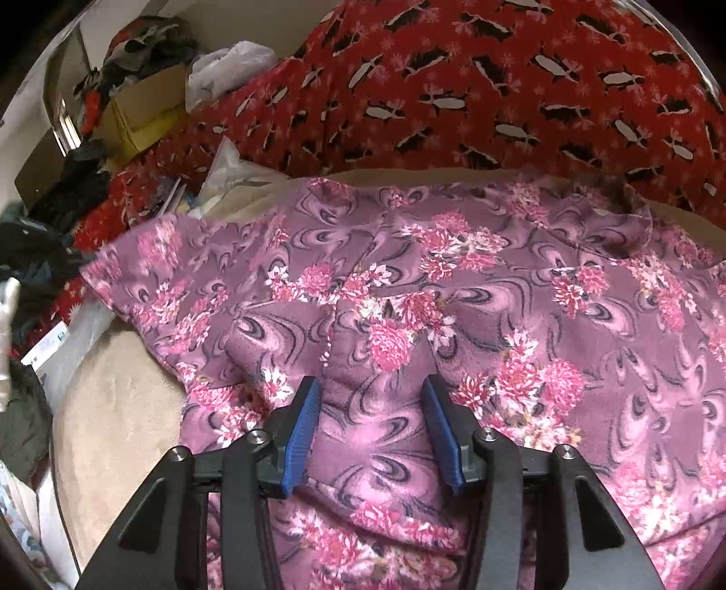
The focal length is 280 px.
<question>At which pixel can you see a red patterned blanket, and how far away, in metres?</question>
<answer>(499,91), 0.19 m</answer>
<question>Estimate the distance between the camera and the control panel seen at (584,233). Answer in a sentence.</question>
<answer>I can't tell, because I don't see any control panel.</answer>
